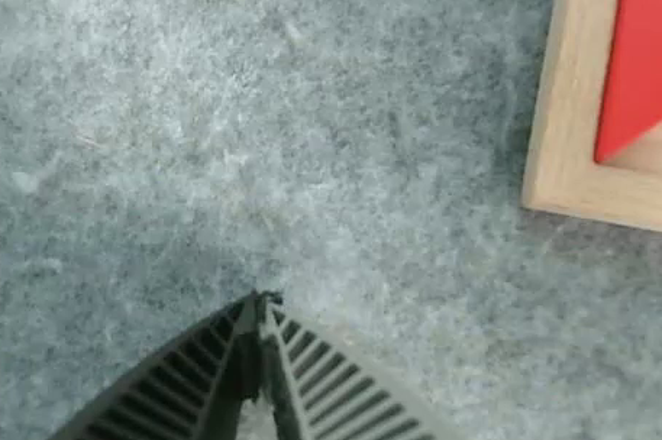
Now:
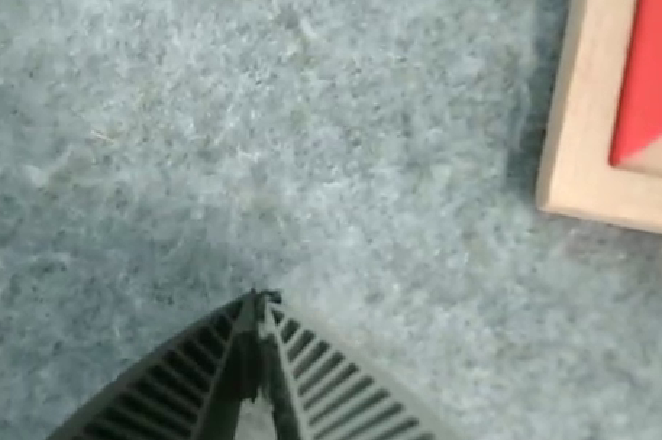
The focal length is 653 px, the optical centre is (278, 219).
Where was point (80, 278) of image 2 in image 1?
[71, 284]
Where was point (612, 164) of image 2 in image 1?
[596, 161]
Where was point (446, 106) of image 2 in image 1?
[433, 105]
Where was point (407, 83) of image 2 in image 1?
[393, 83]
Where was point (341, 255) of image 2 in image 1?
[330, 256]
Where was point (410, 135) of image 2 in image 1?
[397, 135]
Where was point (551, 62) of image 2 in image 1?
[535, 60]
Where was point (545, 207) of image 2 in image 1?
[531, 205]
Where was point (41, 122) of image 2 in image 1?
[29, 128]
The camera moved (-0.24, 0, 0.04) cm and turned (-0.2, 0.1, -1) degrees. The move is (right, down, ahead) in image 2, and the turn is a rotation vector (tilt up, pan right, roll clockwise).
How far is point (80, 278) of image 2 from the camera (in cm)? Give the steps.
Same point in image 1: (71, 284)
Lens distortion: small
With the camera's turn undone = (71, 284) rotated by (0.2, -0.1, 1) degrees = (69, 278)
Parallax in x = 69 − 80 = -11 px
Pixels from centre = 69 − 278 = -209 px
Depth = (focal length × move right − pixels from centre × move ahead) / parallax = (653 × (-0.24) − (-209) × 0.04) / (-11) = (-156.72 − (-8.36)) / (-11) = -148.36 / (-11) = 13.5 cm
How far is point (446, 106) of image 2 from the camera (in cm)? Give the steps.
Same point in image 1: (433, 105)
Lens distortion: small
With the camera's turn undone = (433, 105) rotated by (0.2, -0.1, 1) degrees = (434, 105)
Parallax in x = 434 − 446 = -12 px
Pixels from centre = 434 − 278 = 156 px
Depth = (focal length × move right − pixels from centre × move ahead) / parallax = (653 × (-0.24) − 156 × 0.04) / (-12) = (-156.72 − 6.24) / (-12) = -162.96 / (-12) = 13.6 cm
